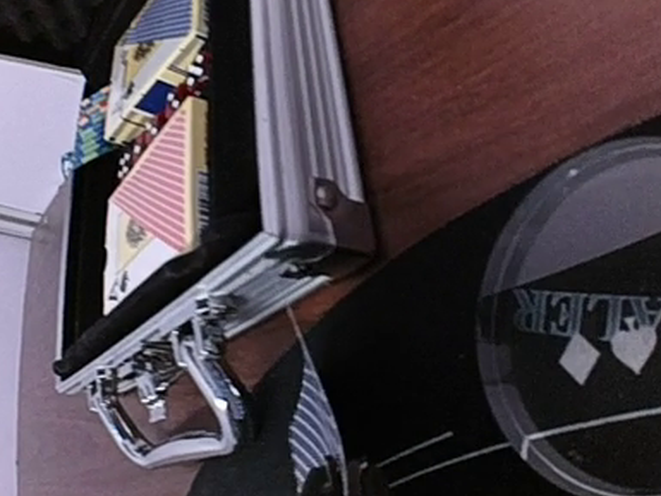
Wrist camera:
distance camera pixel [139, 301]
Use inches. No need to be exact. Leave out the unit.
7
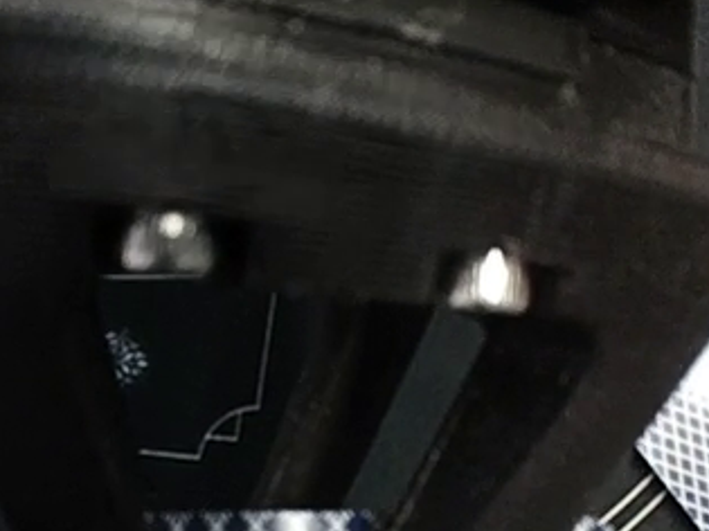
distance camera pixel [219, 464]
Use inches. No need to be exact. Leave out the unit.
7
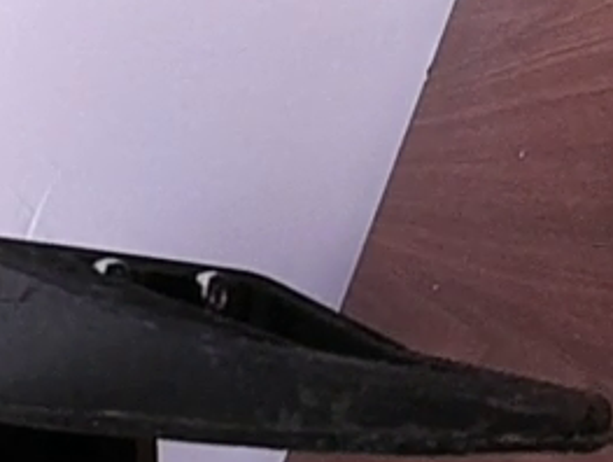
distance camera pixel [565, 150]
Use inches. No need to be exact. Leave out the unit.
14
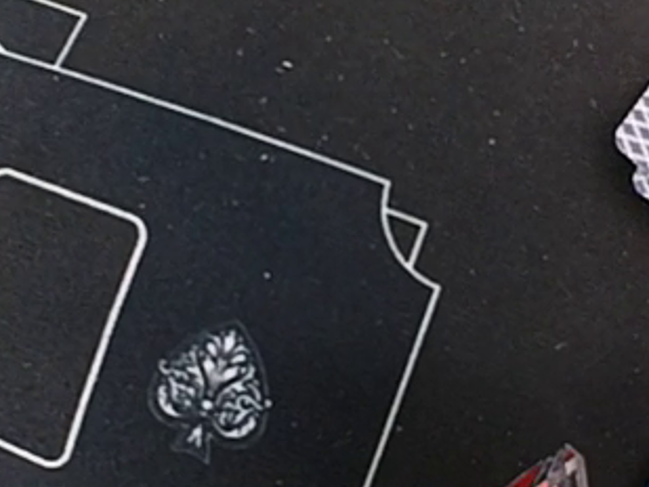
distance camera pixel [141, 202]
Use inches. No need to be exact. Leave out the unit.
5
